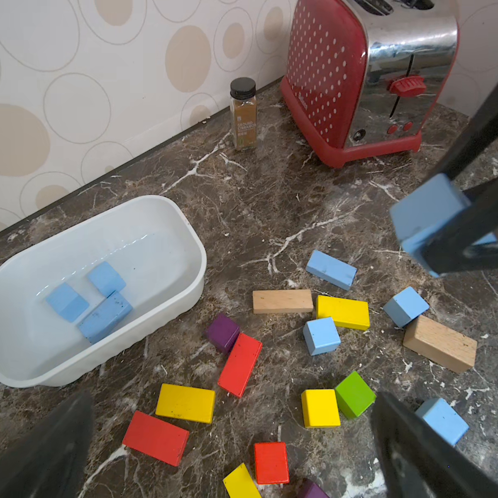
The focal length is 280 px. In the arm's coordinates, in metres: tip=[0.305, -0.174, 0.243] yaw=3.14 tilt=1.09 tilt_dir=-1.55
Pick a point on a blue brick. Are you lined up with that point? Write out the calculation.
Blue brick: pixel (331, 269)
Spot straight below the gripper: (247, 443)
Error right in the image ≈ 0.120 m
Error up in the image ≈ 0.180 m
Image right, in the arm's axes = (cos(yaw), sin(yaw)) = (cos(3.14), sin(3.14)) = (-1.000, 0.002)
Image up, in the arm's axes = (-sin(yaw), cos(yaw)) = (-0.002, -1.000)
Move = error right × image right + error up × image up = 0.120 × (-1.000, 0.002) + 0.180 × (-0.002, -1.000) = (-0.120, -0.180) m
Goal = tip + move = (0.305, -0.174) + (-0.120, -0.180) = (0.185, -0.354) m
Length of the move = √((-0.120)² + (-0.180)²) = 0.216 m
Lined up (within 0.02 m)? 0.216 ≥ 0.02, so no
